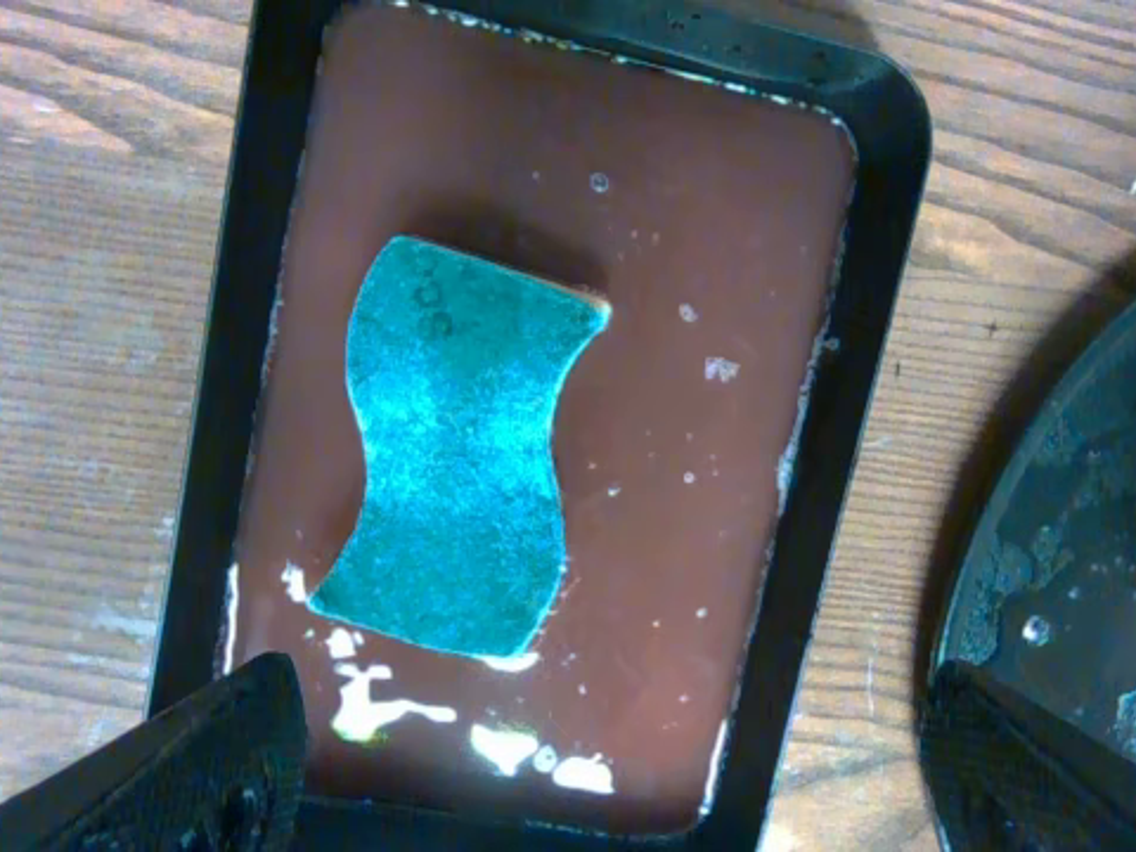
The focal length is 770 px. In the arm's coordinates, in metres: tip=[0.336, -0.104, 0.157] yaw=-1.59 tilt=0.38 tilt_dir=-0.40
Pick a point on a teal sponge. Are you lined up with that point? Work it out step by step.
Teal sponge: at (455, 450)
Where the gripper would land: (543, 494)
Gap right in the image ≈ -0.025 m
Gap up in the image ≈ 0.014 m
Image right, in the arm's axes = (cos(yaw), sin(yaw)) = (cos(-1.59), sin(-1.59)) = (-0.019, -1.000)
Image up, in the arm's axes = (-sin(yaw), cos(yaw)) = (1.000, -0.019)
Move = gap right × image right + gap up × image up = -0.025 × (-0.019, -1.000) + 0.014 × (1.000, -0.019) = (0.014, 0.025) m
Goal = tip + move = (0.336, -0.104) + (0.014, 0.025) = (0.350, -0.079) m
Length of the move = √(0.014² + 0.025²) = 0.029 m
Lined up (within 0.02 m)? 0.029 ≥ 0.02, so no
